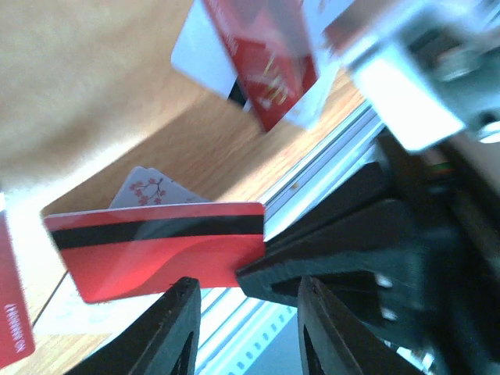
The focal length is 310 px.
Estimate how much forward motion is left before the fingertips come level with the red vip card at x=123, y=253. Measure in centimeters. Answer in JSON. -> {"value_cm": 2.3}
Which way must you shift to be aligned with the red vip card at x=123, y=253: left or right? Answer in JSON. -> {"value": "left"}
